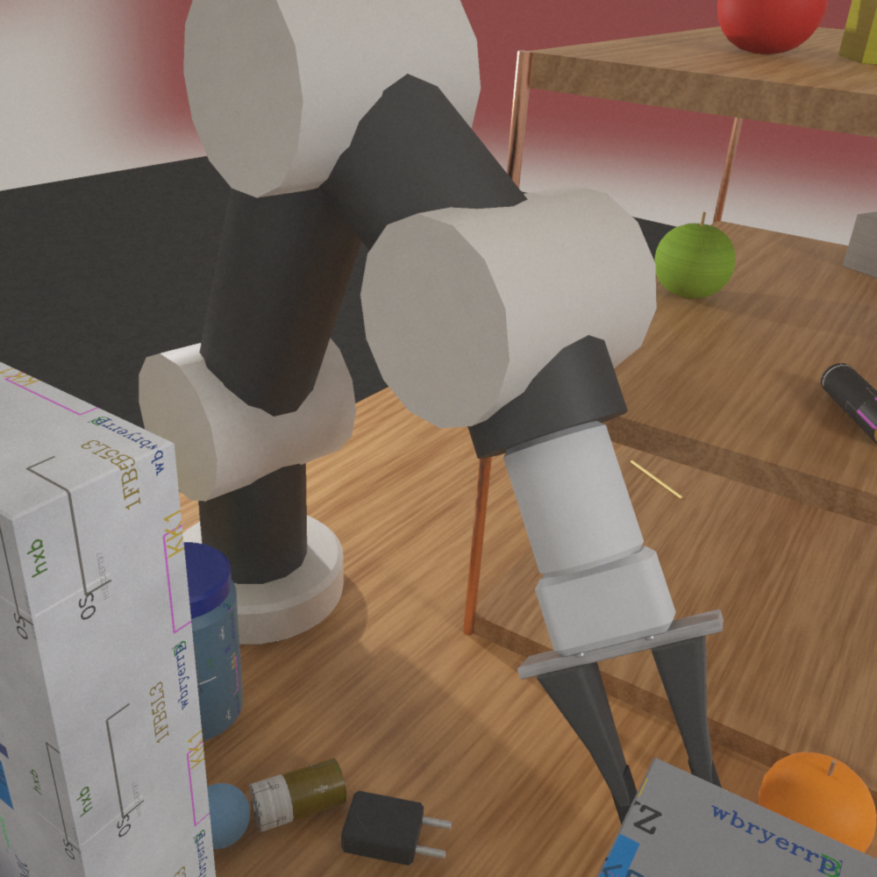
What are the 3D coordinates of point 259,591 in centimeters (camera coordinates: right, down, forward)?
(-12.6, 10.8, 63.0)

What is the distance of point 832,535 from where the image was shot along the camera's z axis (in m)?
0.768

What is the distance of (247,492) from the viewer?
0.600 meters

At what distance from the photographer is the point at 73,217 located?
14.485 ft

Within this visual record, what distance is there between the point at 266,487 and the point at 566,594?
0.255 m

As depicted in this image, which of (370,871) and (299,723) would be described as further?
(299,723)

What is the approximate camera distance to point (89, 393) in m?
2.794

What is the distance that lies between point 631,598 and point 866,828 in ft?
0.671

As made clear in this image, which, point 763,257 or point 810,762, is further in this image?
point 763,257

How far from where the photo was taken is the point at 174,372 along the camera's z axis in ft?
1.817

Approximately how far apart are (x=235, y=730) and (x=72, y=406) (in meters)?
0.338

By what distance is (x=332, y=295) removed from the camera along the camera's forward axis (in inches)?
20.11

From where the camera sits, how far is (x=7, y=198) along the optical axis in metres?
4.644

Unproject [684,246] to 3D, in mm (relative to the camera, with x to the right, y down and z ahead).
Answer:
(187, -145, 680)

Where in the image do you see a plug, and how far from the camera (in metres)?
[388,829], 0.489 metres

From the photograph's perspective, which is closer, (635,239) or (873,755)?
(635,239)

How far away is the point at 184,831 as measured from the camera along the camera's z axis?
0.344 metres

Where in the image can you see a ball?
(227, 814)

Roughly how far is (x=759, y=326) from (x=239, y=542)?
0.409 metres
